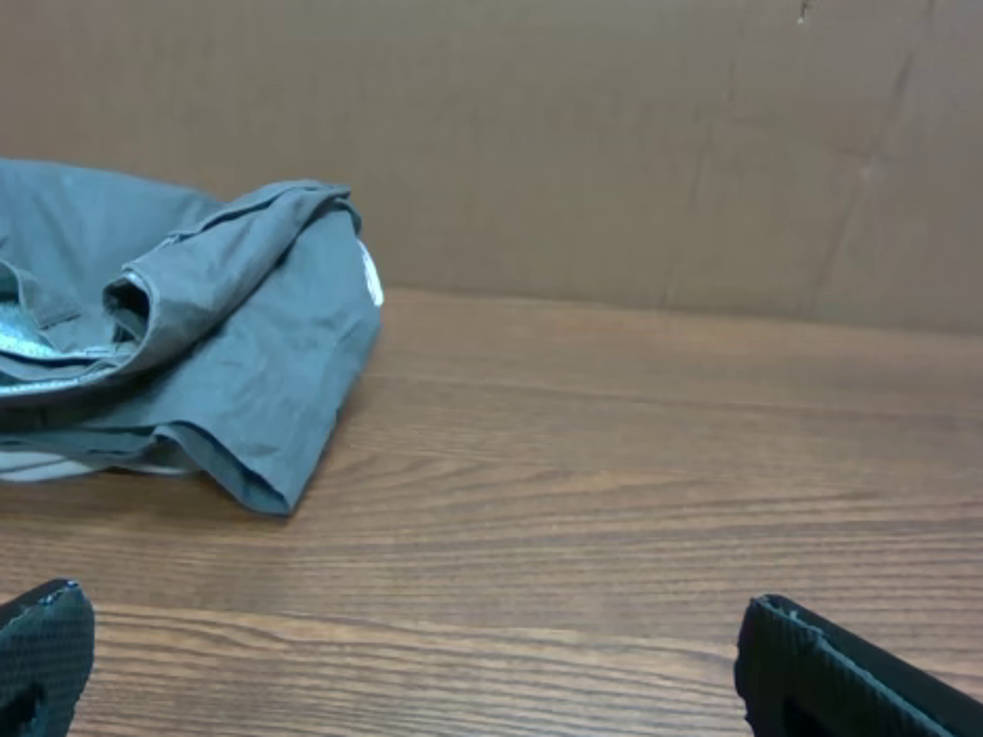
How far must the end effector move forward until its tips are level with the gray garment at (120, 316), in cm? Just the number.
21.6
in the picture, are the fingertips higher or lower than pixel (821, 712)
higher
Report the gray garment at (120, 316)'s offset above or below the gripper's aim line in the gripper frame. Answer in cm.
down 3.7
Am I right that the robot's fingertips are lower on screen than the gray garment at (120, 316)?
yes
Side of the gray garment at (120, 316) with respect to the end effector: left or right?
left
